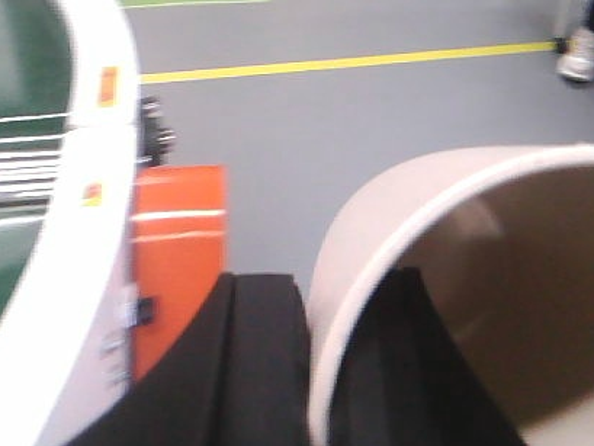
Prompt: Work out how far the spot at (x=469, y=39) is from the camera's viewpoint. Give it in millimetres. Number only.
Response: 2557

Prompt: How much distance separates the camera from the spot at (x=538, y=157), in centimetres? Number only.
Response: 10

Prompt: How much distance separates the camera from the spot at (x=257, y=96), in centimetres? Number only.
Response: 223

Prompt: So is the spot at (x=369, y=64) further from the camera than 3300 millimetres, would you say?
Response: No

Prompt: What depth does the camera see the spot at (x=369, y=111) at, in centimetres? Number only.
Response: 219

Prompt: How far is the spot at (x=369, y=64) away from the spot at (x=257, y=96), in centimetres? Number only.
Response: 44

